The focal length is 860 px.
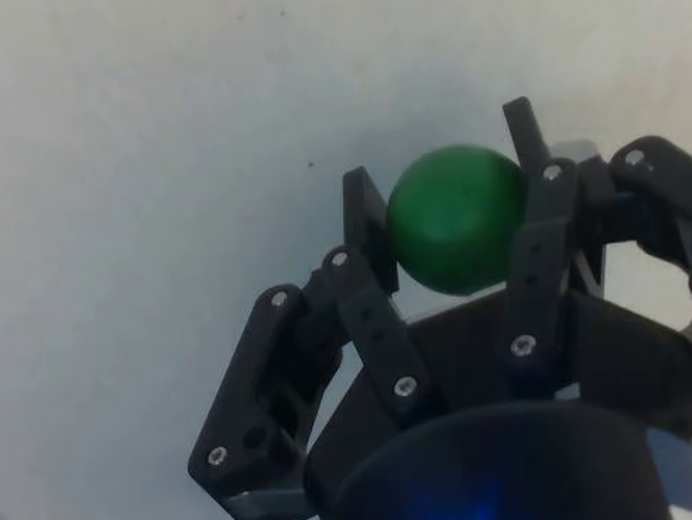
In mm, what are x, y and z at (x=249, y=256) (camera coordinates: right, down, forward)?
(-42, -2, 376)

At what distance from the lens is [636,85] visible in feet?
1.02

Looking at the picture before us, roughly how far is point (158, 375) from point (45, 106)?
14.9 cm

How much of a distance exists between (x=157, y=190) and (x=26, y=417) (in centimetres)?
17.6

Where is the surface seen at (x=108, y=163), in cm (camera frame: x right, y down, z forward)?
(-9.7, -3.9, 35.2)

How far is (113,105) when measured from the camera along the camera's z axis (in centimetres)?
33.5

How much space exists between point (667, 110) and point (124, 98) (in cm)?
20.2

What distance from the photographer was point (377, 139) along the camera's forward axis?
0.33 metres

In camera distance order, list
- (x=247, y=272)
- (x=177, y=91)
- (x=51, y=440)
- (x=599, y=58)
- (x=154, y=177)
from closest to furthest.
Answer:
(x=599, y=58) < (x=177, y=91) < (x=154, y=177) < (x=247, y=272) < (x=51, y=440)

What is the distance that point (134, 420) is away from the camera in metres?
0.45

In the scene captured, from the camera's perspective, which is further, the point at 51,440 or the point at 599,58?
the point at 51,440

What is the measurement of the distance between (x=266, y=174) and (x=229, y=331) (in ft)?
0.30

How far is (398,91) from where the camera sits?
0.32 metres

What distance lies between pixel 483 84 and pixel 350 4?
56mm

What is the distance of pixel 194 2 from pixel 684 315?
239mm

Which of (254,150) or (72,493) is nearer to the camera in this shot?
(254,150)

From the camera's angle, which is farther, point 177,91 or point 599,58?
point 177,91

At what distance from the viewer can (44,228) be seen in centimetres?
37.6

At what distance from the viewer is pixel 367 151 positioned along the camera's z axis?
1.107 feet

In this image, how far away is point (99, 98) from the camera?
1.094 ft

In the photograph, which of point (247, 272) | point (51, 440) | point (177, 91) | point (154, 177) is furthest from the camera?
point (51, 440)

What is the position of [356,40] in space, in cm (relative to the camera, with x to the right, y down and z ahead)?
(0.4, -7.8, 31.0)

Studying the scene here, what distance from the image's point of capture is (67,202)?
1.201 feet
